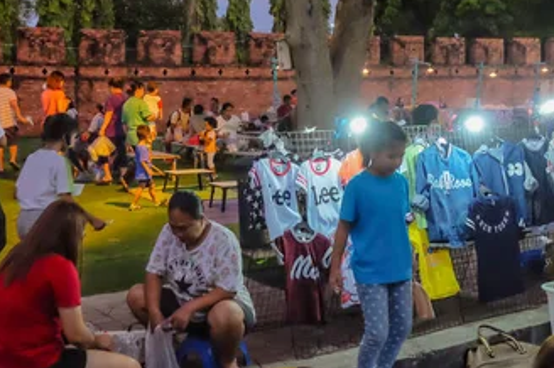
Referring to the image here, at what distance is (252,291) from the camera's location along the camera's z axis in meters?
7.31

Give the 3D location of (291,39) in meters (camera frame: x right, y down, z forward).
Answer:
(0.14, -1.43, 7.96)

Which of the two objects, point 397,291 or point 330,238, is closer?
point 397,291

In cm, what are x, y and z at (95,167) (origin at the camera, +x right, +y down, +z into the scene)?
(-331, -29, 1452)

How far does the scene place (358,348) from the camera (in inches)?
220

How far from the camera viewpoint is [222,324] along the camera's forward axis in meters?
4.99

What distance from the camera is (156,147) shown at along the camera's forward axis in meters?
20.3

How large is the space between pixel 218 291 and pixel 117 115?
382 inches

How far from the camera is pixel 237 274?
203 inches

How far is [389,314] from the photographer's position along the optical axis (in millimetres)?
5105

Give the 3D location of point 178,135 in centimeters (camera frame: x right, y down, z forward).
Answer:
(-219, -106, 1774)

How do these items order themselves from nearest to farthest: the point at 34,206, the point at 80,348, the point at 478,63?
the point at 80,348 < the point at 34,206 < the point at 478,63

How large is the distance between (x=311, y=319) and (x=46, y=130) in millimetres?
2659

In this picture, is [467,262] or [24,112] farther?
[24,112]

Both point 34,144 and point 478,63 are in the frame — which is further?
point 478,63

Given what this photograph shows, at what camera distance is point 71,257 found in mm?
4180

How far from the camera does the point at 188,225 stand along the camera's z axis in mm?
4982

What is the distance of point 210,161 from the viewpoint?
1468cm

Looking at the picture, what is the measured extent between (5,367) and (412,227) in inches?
146

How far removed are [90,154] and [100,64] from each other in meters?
12.6

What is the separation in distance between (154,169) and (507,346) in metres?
7.76

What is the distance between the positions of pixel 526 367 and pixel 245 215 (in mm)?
2454

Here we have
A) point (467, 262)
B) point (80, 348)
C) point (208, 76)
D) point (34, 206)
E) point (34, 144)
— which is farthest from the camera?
point (208, 76)
